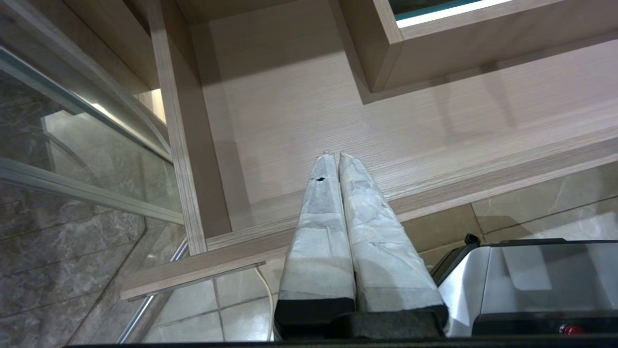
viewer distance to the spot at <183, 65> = 0.373 m
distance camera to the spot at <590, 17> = 0.417 m
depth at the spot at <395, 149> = 0.426 m
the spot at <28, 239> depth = 0.594 m
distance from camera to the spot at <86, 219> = 0.606 m
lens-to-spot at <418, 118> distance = 0.436 m
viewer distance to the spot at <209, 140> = 0.404 m
